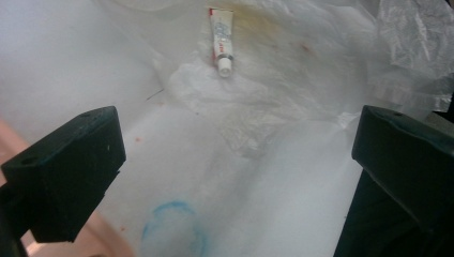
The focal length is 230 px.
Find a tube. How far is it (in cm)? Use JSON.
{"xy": [222, 41], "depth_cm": 27.0}
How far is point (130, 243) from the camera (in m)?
0.16
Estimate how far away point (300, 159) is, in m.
0.22
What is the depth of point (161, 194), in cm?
18.0
